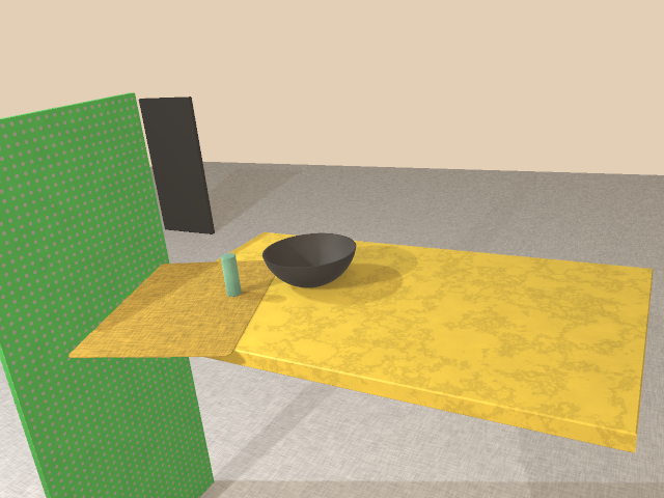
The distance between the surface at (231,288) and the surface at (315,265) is 190 mm.
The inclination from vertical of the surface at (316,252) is 38°.
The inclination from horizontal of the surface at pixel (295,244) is 68°.
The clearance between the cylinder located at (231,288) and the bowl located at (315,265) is 50 mm.
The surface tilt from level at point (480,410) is 90°.
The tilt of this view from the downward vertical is 69°.
